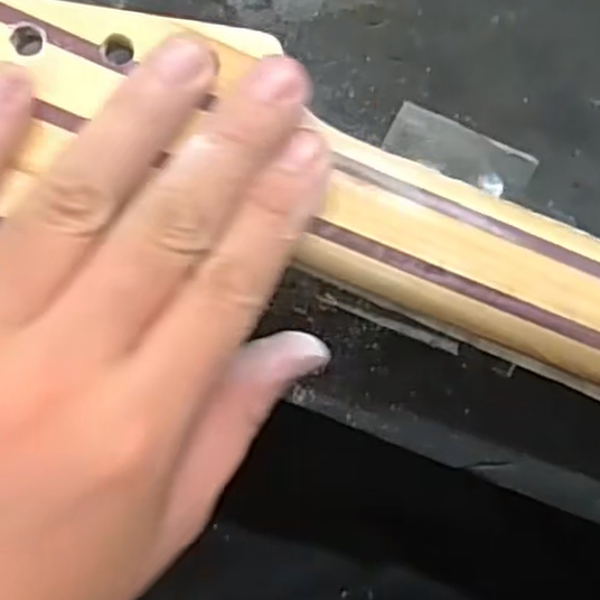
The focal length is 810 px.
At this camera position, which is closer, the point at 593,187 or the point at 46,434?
the point at 46,434

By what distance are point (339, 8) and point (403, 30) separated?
1.08 inches

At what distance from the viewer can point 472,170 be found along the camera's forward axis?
0.262 m

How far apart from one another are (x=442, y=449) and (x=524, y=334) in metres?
0.085

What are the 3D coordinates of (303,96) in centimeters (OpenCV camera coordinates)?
(0.2, -5.9, 22.9)

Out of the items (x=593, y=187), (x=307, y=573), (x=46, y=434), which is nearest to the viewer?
(x=46, y=434)

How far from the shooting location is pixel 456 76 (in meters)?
0.317

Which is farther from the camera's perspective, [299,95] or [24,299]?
[299,95]

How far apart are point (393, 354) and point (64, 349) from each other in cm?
14.8

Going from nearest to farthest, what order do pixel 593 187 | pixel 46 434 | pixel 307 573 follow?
1. pixel 46 434
2. pixel 593 187
3. pixel 307 573

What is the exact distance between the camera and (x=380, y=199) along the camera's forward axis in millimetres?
242

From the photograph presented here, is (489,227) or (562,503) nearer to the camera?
(489,227)

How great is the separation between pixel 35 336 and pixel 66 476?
34 millimetres

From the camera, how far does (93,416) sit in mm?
202

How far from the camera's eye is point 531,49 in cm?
31.6

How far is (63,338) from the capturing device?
0.204m

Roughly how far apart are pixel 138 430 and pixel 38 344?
31 millimetres

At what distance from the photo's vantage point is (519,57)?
317 millimetres

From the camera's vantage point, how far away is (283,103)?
0.743ft

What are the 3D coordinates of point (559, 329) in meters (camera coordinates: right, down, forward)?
(0.081, 0.009, 0.246)

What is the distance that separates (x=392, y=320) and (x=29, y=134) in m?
0.122

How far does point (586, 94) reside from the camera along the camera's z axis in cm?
31.4

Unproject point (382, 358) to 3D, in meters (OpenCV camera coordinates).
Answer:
(0.033, 0.023, 0.318)
